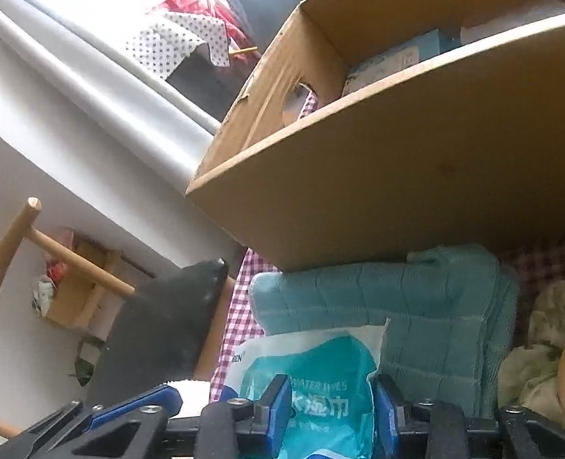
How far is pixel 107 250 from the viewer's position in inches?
52.14

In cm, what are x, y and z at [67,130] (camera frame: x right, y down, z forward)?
(-63.7, -30.9, 103.3)

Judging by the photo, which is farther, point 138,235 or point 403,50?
point 138,235

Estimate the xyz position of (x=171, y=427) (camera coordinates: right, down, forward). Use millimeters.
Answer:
(-28, 46, 85)

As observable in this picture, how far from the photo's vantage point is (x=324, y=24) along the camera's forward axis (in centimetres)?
38.8

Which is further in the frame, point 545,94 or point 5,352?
point 5,352

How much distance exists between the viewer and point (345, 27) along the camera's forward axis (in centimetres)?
38.4

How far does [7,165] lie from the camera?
1.03 metres

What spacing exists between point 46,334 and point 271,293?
4.863ft

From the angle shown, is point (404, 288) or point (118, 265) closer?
point (404, 288)

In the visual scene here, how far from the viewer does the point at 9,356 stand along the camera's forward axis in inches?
48.96

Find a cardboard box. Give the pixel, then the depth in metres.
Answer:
(496,165), 0.148 metres

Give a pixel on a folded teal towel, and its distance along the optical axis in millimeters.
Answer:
(416, 309), 190 millimeters

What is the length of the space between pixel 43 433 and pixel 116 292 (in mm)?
604

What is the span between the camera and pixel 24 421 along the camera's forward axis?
121.7cm

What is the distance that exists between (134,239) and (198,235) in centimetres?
21.4

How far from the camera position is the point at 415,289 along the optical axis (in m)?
0.19

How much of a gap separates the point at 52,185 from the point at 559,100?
4.037ft

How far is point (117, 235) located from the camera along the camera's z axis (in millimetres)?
1210
